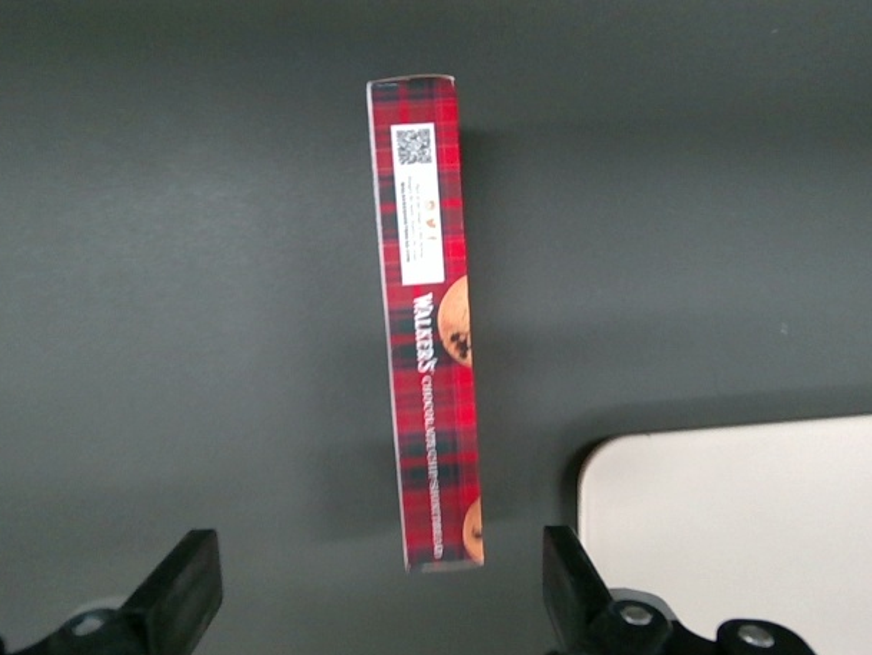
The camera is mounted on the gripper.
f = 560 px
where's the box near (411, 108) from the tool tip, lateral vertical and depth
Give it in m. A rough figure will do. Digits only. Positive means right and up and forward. 0.01, 0.15, 0.11
